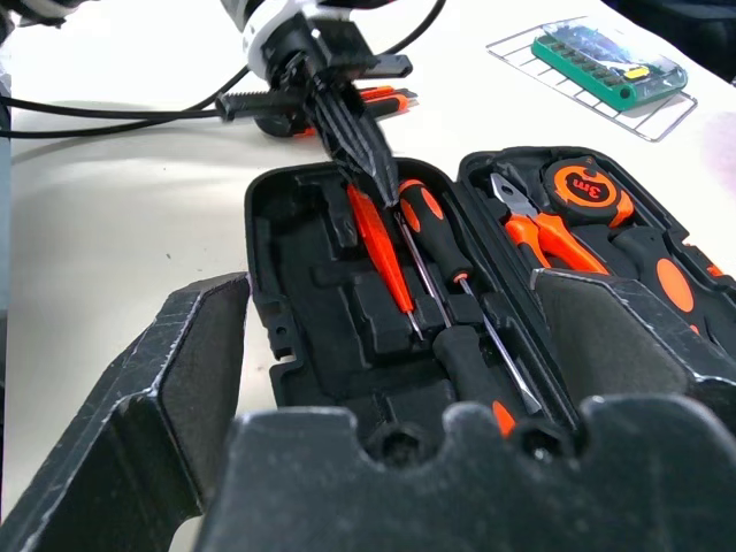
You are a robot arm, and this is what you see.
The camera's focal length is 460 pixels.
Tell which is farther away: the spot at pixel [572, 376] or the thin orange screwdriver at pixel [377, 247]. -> The thin orange screwdriver at pixel [377, 247].
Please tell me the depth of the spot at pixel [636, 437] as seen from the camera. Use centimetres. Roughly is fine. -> ~5 cm.
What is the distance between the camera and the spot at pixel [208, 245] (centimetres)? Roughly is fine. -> ~27 cm.
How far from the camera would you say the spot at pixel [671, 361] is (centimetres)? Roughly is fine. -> ~6 cm.
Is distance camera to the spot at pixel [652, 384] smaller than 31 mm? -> No.
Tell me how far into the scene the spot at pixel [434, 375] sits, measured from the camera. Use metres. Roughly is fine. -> ~0.22 m.
